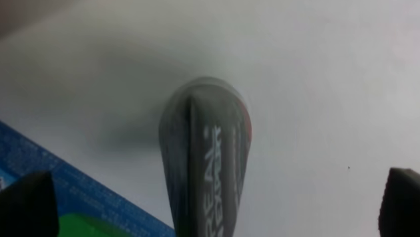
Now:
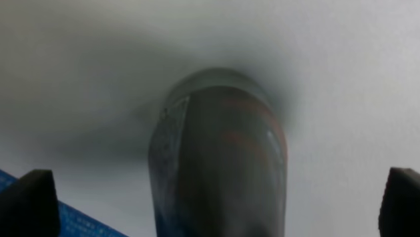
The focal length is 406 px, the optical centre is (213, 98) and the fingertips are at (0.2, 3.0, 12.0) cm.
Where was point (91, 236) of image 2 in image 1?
[113, 202]
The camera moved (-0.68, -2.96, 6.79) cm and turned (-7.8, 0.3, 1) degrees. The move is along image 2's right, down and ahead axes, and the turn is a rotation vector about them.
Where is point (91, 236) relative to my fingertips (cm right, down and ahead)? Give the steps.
Same point in image 1: (113, 202)
Lens distortion: small
Corrected for the turn = (113, 202) rotated by (7.8, -0.3, -1) degrees = (115, 147)
Shift in y = 147 - 236 = -89 px
Pixels from centre = 147 - 98 = 49 px
Depth = (focal length * move down - pixels from centre * move ahead) / shift = (406 * (-2.96) - 49 * 6.79) / (-89) = (-1201.76 - 332.71) / (-89) = -1534.47 / (-89) = 17.2 cm
Right of the camera = (x - centre x) * depth / focal length = (91 - 213) * 17.2 / 406 = -5.2 cm
Down from the camera = (y - centre y) * depth / focal length = (236 - 98) * 17.2 / 406 = 5.8 cm
From the fingertips = (right, down, depth) - fingertips = (-5.2, 5.8, 17.2) - (0.2, 3.0, 12.0) = (-5.4, 2.8, 5.2) cm
Between the fingers? no
